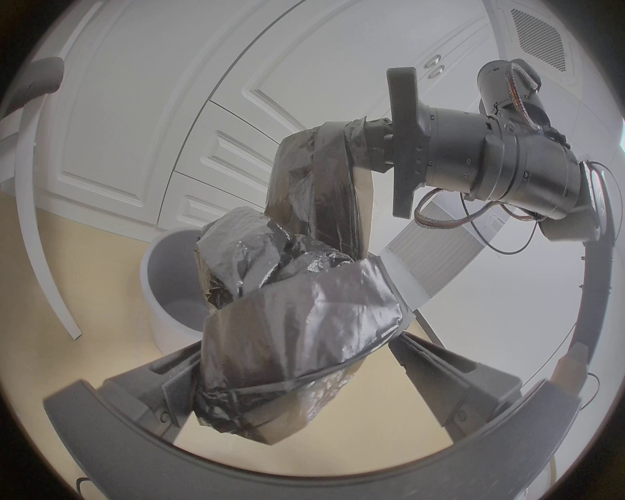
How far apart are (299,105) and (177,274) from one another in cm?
48.4

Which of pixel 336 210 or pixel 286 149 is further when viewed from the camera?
pixel 286 149

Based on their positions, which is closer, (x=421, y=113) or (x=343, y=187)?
(x=421, y=113)

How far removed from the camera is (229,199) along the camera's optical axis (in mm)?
440

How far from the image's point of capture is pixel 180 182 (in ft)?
1.117

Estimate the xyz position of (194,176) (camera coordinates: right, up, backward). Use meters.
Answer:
(-0.295, 0.187, -0.349)

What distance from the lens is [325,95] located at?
1.091ft

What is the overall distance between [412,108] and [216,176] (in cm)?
44.6

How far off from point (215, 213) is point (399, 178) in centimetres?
49.3

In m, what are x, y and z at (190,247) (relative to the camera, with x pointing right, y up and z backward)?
(-0.246, 0.007, -0.296)

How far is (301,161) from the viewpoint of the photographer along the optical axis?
4.96 inches

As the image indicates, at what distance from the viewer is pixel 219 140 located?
12.59 inches

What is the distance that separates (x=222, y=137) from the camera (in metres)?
0.316

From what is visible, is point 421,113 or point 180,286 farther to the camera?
point 180,286

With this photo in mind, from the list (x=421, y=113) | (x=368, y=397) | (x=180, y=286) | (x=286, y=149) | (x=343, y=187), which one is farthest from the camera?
(x=368, y=397)

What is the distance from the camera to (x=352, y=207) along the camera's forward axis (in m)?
0.111

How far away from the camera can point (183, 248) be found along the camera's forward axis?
0.924 feet

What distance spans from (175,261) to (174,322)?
6.95 inches

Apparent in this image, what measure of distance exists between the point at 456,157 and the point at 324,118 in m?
0.435

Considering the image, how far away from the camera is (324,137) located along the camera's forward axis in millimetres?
118

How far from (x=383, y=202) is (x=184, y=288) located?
32.50 inches

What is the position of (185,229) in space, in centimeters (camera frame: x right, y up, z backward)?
(-23.3, 3.9, -26.4)

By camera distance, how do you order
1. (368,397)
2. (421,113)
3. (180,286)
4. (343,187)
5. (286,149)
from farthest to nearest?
(368,397) > (180,286) > (286,149) > (343,187) > (421,113)
